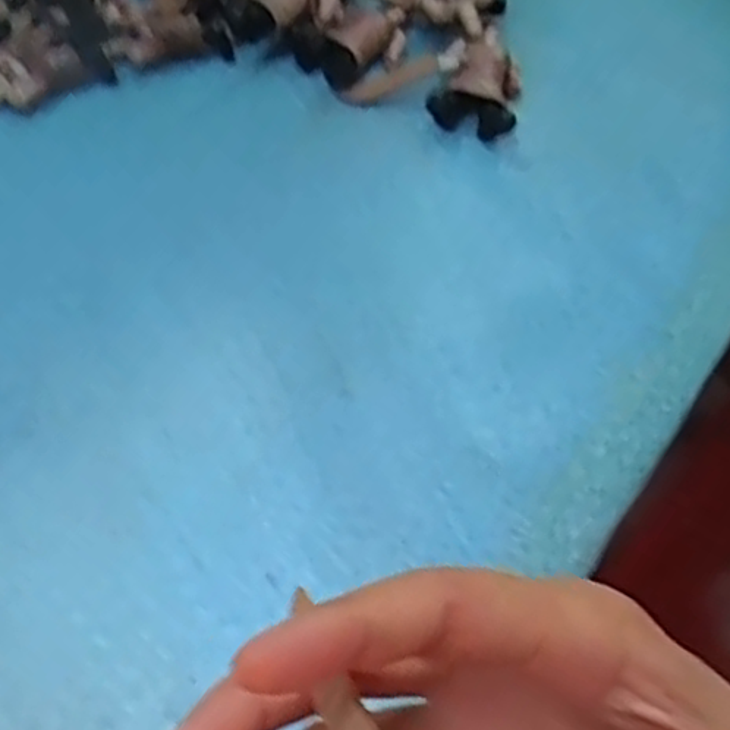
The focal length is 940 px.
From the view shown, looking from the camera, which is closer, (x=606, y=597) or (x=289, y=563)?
(x=606, y=597)

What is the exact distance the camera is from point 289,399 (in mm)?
336

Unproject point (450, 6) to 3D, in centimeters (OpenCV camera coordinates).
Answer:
(3.9, -16.4, 42.6)

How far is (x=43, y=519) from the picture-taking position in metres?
0.304

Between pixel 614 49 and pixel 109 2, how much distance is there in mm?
251

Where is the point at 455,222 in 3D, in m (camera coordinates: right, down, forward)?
(0.036, -0.058, 0.381)

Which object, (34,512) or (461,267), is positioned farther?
(461,267)

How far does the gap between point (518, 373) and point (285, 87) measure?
0.568 ft

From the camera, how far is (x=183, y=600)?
0.965 feet

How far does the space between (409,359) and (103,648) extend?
0.143 meters

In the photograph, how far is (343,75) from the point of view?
0.420 m

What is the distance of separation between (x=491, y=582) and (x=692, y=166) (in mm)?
300

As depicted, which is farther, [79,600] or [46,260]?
[46,260]

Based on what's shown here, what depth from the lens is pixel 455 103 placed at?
0.416 m

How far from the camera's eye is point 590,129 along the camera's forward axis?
0.439 m

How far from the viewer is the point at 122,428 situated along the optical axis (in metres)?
0.325

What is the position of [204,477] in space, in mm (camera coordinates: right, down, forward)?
(-54, 38, 318)

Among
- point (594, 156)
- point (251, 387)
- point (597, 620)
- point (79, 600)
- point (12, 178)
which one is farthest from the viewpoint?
point (594, 156)

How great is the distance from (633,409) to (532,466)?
4.7 centimetres

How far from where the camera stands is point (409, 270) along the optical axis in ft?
1.200

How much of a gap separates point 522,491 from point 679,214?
0.160 m

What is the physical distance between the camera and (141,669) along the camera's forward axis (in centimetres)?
28.1

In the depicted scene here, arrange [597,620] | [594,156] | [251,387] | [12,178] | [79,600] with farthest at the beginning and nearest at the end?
[594,156], [12,178], [251,387], [79,600], [597,620]
